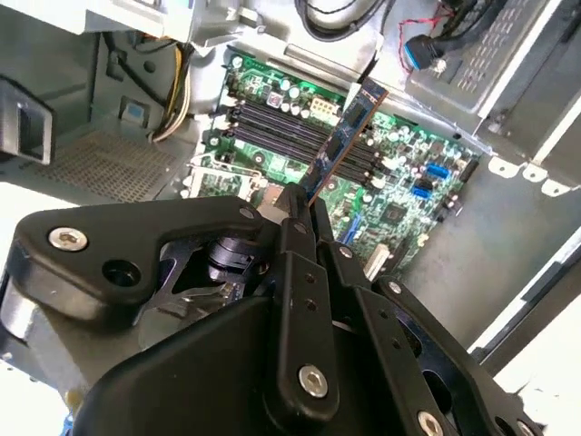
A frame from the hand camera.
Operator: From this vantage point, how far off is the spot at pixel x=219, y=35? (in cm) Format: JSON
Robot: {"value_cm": 20.0}
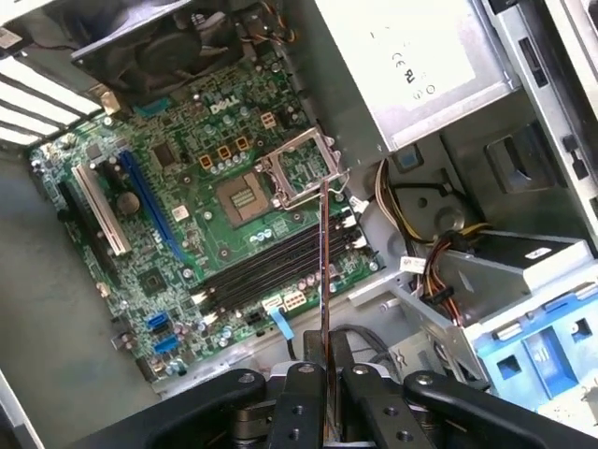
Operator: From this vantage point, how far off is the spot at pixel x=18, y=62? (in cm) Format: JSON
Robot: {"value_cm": 22.6}
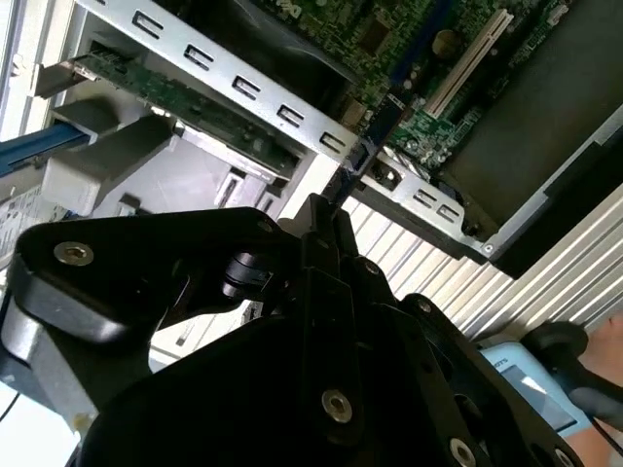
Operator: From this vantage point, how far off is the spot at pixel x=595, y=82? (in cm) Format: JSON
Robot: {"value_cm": 23.2}
